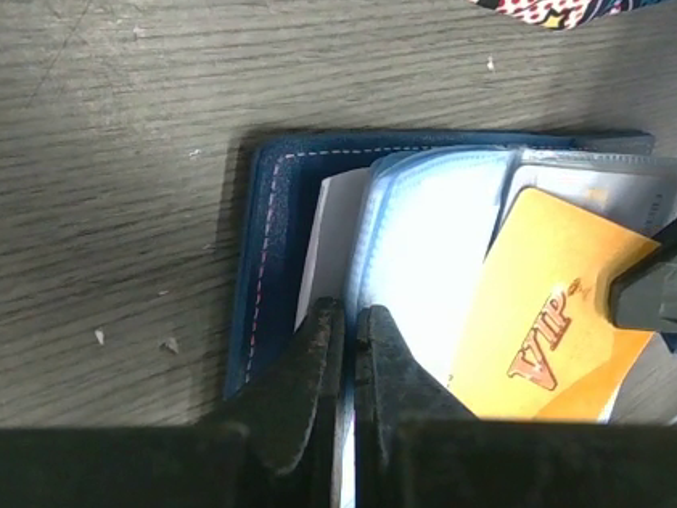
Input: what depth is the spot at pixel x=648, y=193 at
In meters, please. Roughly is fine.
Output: 0.20
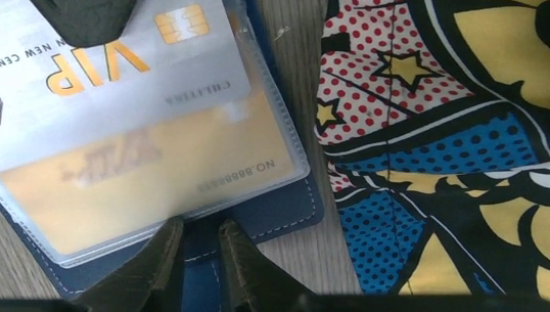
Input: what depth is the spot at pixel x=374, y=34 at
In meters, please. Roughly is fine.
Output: 0.12
